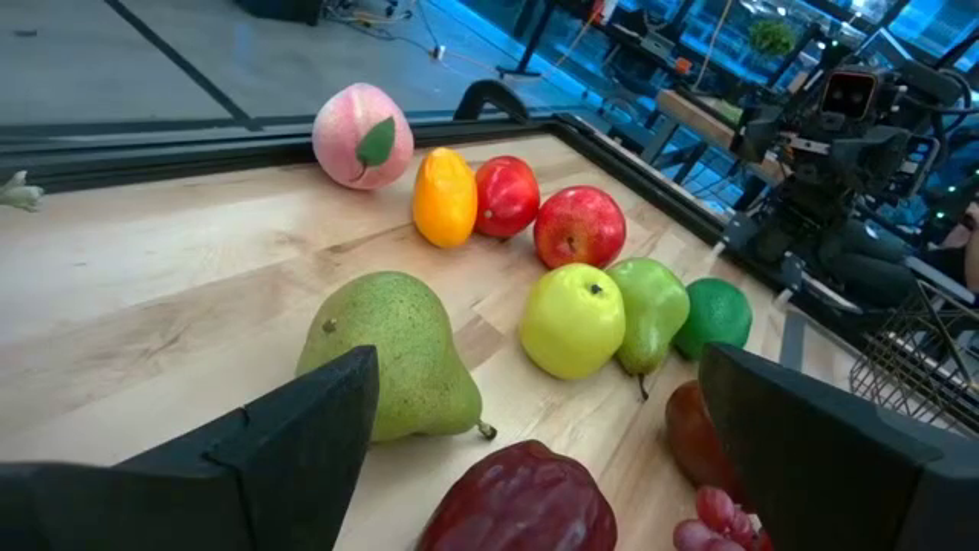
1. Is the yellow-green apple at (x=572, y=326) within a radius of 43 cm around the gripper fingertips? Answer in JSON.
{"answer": true}
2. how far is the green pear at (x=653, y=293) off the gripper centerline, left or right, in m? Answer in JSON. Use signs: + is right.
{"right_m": 0.110}
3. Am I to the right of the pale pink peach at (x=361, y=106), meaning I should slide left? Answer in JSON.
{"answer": true}
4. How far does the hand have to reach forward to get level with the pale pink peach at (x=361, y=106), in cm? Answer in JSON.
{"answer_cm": 30.1}
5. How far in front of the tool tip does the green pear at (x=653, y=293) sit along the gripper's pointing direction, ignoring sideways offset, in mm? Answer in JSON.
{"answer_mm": 254}
